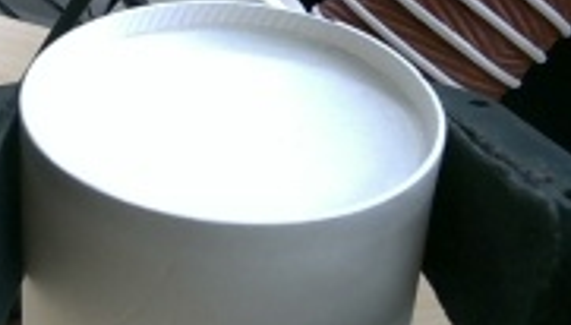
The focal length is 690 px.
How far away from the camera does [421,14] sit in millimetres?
271

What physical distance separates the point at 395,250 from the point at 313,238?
13 millimetres

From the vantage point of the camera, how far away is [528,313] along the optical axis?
81mm

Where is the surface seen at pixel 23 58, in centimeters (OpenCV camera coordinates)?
(-16.2, -6.4, 40.2)

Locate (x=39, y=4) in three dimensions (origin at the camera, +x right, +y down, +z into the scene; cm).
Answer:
(-75.4, -48.2, 198.7)

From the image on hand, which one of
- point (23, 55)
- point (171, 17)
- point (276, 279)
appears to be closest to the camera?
point (276, 279)

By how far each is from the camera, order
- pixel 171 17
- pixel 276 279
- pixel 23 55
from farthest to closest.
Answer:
pixel 23 55 > pixel 171 17 > pixel 276 279

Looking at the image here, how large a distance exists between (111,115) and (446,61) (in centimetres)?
21.1

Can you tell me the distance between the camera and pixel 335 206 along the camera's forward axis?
8.0 cm

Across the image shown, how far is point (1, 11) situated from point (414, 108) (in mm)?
1934

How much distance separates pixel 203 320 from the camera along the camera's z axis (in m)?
0.078

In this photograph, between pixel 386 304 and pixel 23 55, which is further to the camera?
pixel 23 55

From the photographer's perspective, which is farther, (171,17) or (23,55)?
(23,55)

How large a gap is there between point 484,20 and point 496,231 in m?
0.201

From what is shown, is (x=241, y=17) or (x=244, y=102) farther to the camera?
(x=241, y=17)

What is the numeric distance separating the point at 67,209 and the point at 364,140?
0.038 meters

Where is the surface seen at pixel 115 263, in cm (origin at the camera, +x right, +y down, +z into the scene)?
(-1.9, 1.1, 7.7)

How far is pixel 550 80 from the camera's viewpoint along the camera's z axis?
119.2 centimetres

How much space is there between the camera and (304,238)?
0.247 feet

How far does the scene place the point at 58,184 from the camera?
0.076 m

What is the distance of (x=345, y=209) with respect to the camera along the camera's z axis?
77 mm

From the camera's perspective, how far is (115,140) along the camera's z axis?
0.270 feet

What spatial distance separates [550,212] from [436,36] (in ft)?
0.679
